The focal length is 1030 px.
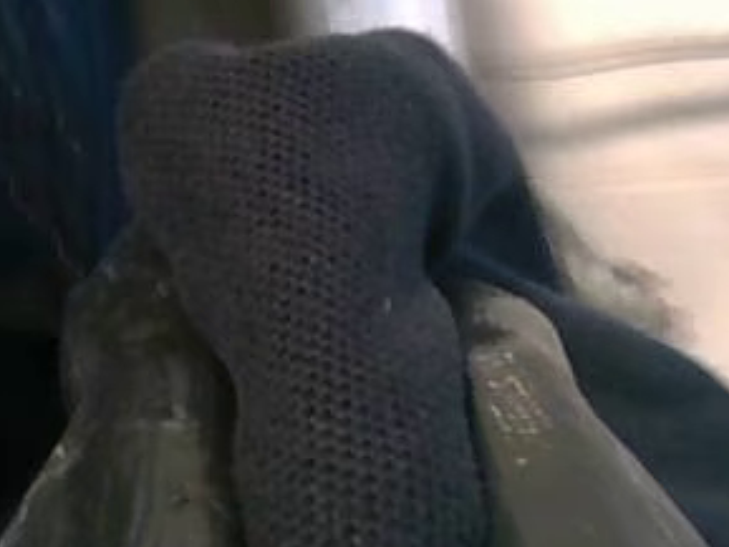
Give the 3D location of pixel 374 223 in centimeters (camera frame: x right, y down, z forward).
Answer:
(0.0, -0.4, 7.1)

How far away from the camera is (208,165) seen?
0.07m

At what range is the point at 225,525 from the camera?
61 mm

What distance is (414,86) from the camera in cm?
8.0

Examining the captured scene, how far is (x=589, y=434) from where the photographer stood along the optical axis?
7.2 centimetres

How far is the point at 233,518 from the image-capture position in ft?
0.20

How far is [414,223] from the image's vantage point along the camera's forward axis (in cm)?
7.6

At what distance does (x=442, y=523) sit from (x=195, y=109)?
0.109 ft

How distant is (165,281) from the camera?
0.08m

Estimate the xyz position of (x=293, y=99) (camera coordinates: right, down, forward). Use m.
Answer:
(-0.005, -0.013, 0.073)

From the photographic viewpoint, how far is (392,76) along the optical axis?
79mm

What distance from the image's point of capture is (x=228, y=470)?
0.212 ft

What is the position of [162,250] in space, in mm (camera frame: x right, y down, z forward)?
(-15, -2, 77)
